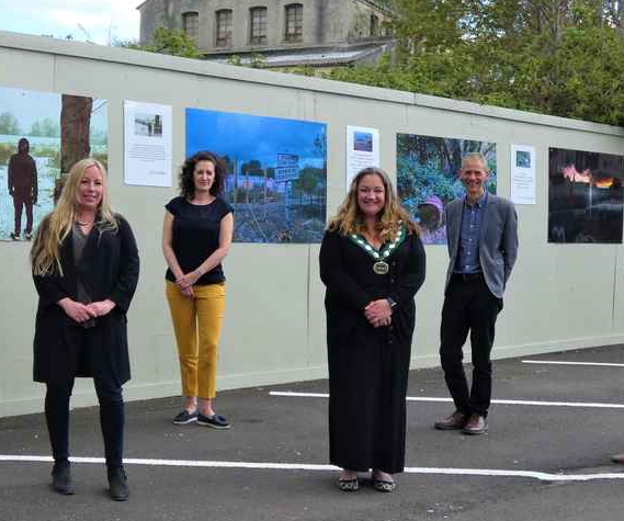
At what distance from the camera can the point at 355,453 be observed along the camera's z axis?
6190 mm

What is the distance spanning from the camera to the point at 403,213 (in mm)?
6425

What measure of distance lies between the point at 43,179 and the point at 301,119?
2855 millimetres

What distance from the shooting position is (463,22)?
31.7 metres

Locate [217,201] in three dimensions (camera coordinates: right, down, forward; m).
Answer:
(-0.69, -0.43, 8.15)

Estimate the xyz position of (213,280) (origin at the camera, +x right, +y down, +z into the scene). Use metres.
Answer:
(-0.71, 0.14, 8.01)

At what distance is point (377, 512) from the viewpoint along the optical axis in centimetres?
577

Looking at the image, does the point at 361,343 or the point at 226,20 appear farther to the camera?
the point at 226,20

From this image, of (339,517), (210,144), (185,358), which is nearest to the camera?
(339,517)

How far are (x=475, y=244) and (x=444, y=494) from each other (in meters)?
2.47

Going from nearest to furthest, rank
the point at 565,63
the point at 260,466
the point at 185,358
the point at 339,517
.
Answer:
the point at 339,517, the point at 260,466, the point at 185,358, the point at 565,63

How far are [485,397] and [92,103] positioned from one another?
375cm

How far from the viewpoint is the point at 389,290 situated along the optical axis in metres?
6.32

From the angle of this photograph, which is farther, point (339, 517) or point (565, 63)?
point (565, 63)

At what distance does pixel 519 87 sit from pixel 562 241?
4.51 meters

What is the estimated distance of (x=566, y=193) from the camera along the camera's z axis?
13.6m

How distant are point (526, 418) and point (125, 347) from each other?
3847mm

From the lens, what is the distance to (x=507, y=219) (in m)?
8.21

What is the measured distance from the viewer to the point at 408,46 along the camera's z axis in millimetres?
33095

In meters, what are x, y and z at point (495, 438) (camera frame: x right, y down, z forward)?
(1.30, 1.26, 7.92)

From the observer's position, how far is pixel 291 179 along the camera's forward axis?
33.6 ft

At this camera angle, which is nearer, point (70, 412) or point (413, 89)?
point (70, 412)

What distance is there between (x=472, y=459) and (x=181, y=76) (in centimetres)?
413
